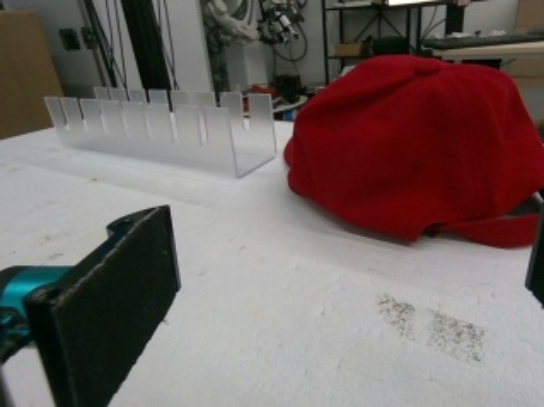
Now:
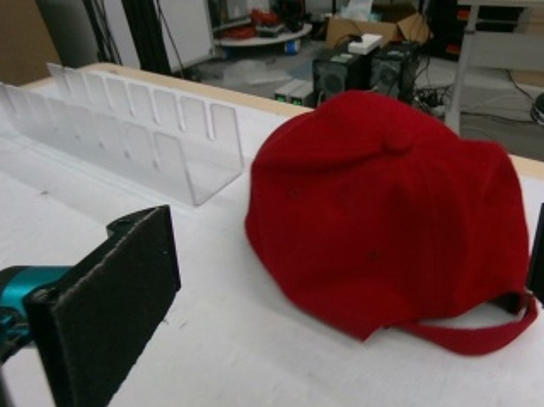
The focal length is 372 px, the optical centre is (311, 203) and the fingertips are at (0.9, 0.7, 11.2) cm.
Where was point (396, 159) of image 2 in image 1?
[429, 77]
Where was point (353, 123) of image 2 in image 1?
[387, 64]
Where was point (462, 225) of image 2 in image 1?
[493, 124]
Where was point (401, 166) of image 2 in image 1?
[434, 81]
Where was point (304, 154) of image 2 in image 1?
[346, 91]
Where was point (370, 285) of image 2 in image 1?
[415, 194]
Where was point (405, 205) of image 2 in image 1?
[441, 109]
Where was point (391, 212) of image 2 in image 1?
[429, 119]
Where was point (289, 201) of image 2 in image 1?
[334, 132]
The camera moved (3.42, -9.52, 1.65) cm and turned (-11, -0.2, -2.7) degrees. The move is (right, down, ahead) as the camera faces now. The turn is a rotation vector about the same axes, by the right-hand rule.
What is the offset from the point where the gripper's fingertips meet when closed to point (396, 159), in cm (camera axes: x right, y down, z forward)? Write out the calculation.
Match in image 1: (429, 77)
Lens distortion: small
Corrected for the turn = (429, 77) rotated by (11, 0.2, 2.7) degrees = (449, -3)
Parallax in y = -3 - 159 = -162 px
Pixels from centre = -3 - 203 = -206 px
Depth = (focal length * move down - pixels from centre * move ahead) / parallax = (372 * (-9.52) - (-206) * 1.65) / (-162) = (-3541.44 - (-339.9)) / (-162) = -3201.54 / (-162) = 19.8 cm
Right of the camera = (x - centre x) * depth / focal length = (396 - 311) * 19.8 / 372 = 4.5 cm
Down from the camera = (y - centre y) * depth / focal length = (159 - 203) * 19.8 / 372 = -2.3 cm
From the fingertips = (right, down, depth) - fingertips = (4.5, -2.3, 19.8) - (0.9, 0.7, 11.2) = (3.6, -3.0, 8.6) cm
Is that point where the fingertips would close? no
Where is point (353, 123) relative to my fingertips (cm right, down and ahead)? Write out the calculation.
Match in image 1: (387, 64)
Lens distortion: small
Corrected for the turn = (387, 64) rotated by (11, 0.2, 2.7) degrees = (405, -21)
Parallax in y = -21 - 123 = -144 px
Pixels from centre = -21 - 203 = -224 px
Depth = (focal length * move down - pixels from centre * move ahead) / parallax = (372 * (-9.52) - (-224) * 1.65) / (-144) = (-3541.44 - (-369.6)) / (-144) = -3171.84 / (-144) = 22.0 cm
Right of the camera = (x - centre x) * depth / focal length = (353 - 311) * 22.0 / 372 = 2.5 cm
Down from the camera = (y - centre y) * depth / focal length = (123 - 203) * 22.0 / 372 = -4.7 cm
From the fingertips = (right, down, depth) - fingertips = (2.5, -4.7, 22.0) - (0.9, 0.7, 11.2) = (1.6, -5.4, 10.8) cm
Is that point where the fingertips would close? no
